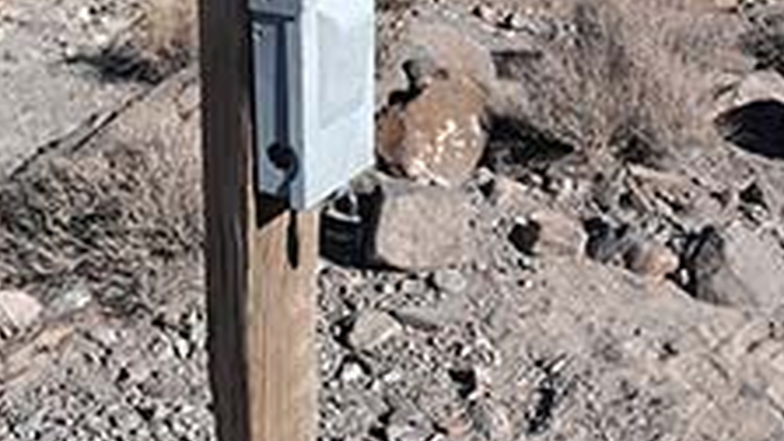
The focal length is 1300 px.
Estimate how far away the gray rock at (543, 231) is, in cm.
457.8
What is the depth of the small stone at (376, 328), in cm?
412.9
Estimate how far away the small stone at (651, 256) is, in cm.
445.7
